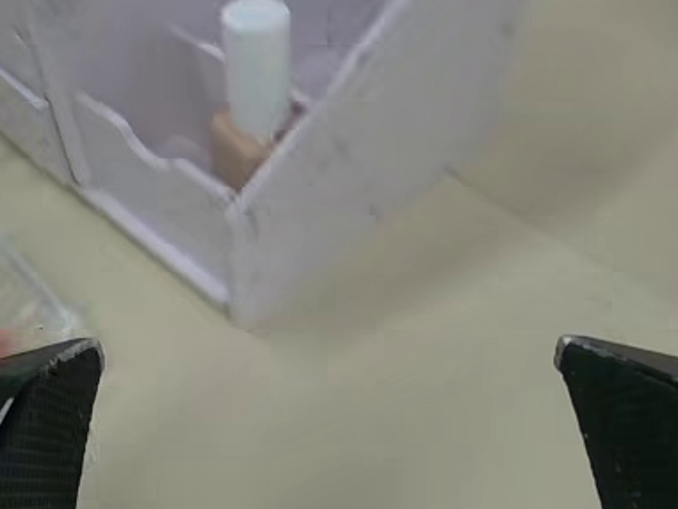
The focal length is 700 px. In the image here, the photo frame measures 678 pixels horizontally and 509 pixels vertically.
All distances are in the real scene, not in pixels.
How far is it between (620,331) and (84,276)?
23.9 centimetres

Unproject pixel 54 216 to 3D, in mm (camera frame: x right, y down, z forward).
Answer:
(-144, -20, 344)

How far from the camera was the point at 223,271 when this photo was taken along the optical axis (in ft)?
0.95

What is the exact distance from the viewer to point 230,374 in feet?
0.93

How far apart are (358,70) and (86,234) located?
0.527 ft

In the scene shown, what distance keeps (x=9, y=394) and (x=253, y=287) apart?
217mm

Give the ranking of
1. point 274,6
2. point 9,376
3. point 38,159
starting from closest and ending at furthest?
point 9,376, point 274,6, point 38,159

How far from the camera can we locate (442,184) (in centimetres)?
36.8

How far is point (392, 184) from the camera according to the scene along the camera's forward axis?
1.090 ft

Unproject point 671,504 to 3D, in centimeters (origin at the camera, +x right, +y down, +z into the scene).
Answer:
(3.6, 2.7, 7.7)

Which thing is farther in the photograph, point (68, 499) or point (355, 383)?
point (355, 383)

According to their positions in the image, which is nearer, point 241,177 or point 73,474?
point 73,474

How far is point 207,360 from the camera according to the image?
0.29 meters

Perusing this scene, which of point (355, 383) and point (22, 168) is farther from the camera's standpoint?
point (22, 168)

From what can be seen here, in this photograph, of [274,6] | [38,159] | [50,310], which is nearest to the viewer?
[274,6]

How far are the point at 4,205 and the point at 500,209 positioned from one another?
9.93 inches

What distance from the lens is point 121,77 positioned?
319 mm

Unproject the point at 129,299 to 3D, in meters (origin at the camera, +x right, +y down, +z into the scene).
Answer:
(-0.095, 0.020, 0.308)

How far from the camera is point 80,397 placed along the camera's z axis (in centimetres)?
9.1

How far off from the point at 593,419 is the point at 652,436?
0.048 feet

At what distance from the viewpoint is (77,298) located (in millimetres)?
307

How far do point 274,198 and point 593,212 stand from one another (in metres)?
0.18

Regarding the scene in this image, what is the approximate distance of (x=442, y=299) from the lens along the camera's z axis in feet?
1.04
